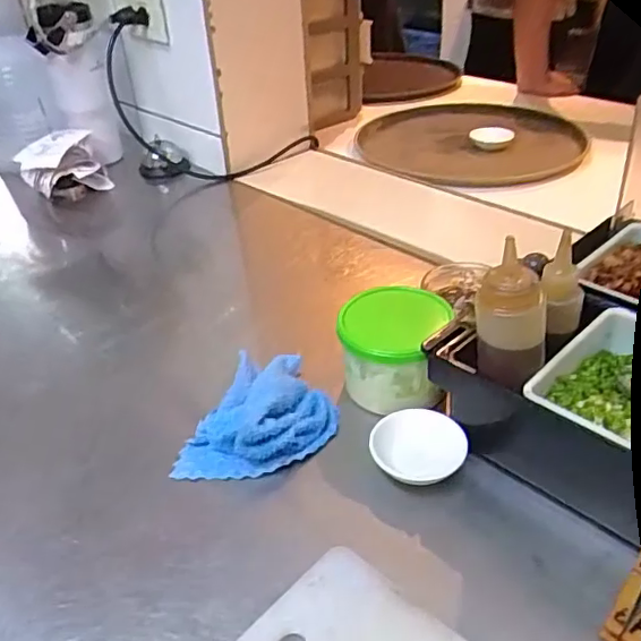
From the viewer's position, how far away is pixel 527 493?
48.5 cm

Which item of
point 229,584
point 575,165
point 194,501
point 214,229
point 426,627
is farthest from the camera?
point 214,229

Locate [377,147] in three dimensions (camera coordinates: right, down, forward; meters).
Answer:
(0.099, -0.300, 1.118)

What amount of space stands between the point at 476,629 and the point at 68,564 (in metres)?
0.29

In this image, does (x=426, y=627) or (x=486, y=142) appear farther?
(x=486, y=142)

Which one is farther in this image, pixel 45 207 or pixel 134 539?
pixel 45 207

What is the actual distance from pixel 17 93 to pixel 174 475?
0.81m

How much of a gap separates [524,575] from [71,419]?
0.40 meters

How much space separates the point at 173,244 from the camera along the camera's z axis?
1.17 metres

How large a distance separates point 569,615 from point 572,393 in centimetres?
14.9

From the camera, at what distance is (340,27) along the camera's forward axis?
47.11 inches

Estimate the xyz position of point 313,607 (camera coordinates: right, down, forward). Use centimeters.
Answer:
(-0.5, 17.9, 40.2)

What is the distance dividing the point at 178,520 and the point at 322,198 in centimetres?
62.0

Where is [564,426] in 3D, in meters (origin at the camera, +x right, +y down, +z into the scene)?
(0.189, 0.082, 0.499)

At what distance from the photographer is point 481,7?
2115 millimetres

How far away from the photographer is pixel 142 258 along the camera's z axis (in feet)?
3.97

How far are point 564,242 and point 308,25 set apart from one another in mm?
896

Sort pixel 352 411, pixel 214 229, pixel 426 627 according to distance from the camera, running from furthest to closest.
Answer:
pixel 214 229
pixel 352 411
pixel 426 627

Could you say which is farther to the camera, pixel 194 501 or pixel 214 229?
pixel 214 229

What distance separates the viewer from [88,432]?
574 mm

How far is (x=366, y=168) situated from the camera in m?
1.00

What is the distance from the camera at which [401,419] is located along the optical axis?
525 millimetres

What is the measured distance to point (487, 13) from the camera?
2168mm
